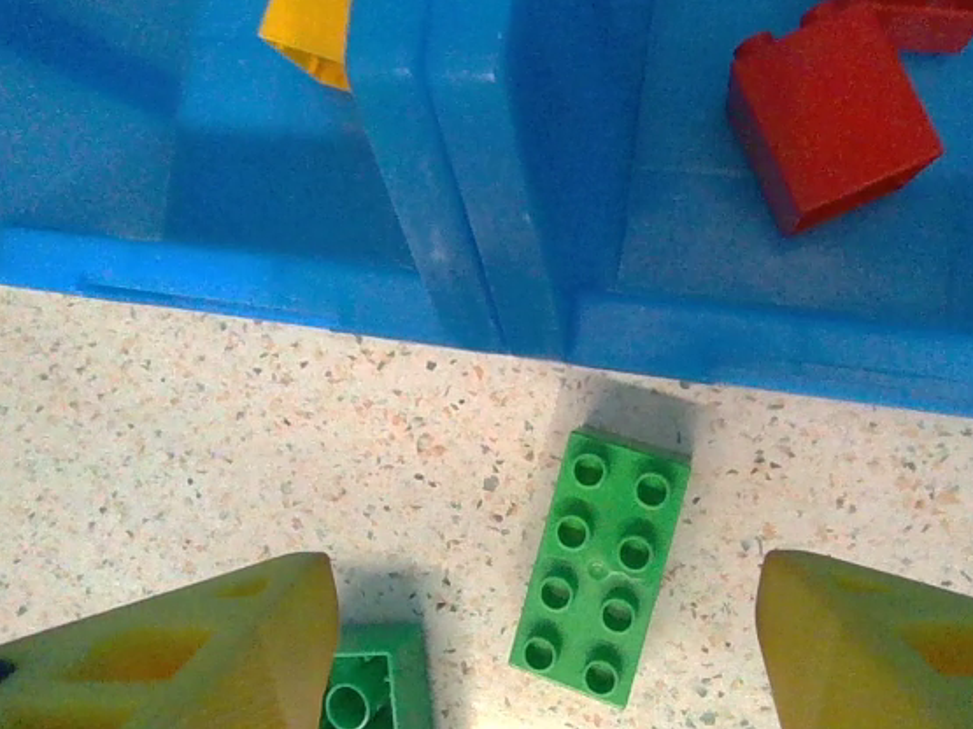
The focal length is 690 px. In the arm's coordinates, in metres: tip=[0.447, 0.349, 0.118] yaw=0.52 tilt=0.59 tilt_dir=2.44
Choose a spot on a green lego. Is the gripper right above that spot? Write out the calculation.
Green lego: pixel (621, 491)
Spot straight below the gripper: (617, 501)
Offset right in the picture ≈ 0.001 m
Offset up in the picture ≈ 0.003 m
Picture right, in the arm's axes = (cos(yaw), sin(yaw)) = (cos(0.52), sin(0.52)) = (0.868, 0.497)
Picture up, in the arm's axes = (-sin(yaw), cos(yaw)) = (-0.497, 0.868)
Move = offset right * picture right + offset up * picture up = 0.001 * (0.868, 0.497) + 0.003 * (-0.497, 0.868) = (-0.001, 0.003) m
Goal = tip + move = (0.447, 0.349) + (-0.001, 0.003) = (0.446, 0.352) m
Distance to move = sqrt((-0.001)^2 + 0.003^2) = 0.003 m
Lined up (within 0.02 m)? 0.003 < 0.02, so yes
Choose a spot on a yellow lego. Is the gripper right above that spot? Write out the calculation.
Yellow lego: pixel (305, 23)
Spot straight below the gripper: (617, 501)
Offset right in the picture ≈ -0.078 m
Offset up in the picture ≈ 0.126 m
Picture right, in the arm's axes = (cos(yaw), sin(yaw)) = (cos(0.52), sin(0.52)) = (0.868, 0.497)
Picture up, in the arm's axes = (-sin(yaw), cos(yaw)) = (-0.497, 0.868)
Move = offset right * picture right + offset up * picture up = -0.078 * (0.868, 0.497) + 0.126 * (-0.497, 0.868) = (-0.130, 0.071) m
Goal = tip + move = (0.447, 0.349) + (-0.130, 0.071) = (0.317, 0.420) m
Distance to move = sqrt((-0.130)^2 + 0.071^2) = 0.148 m
Lined up (within 0.02 m)? 0.148 >= 0.02, so no
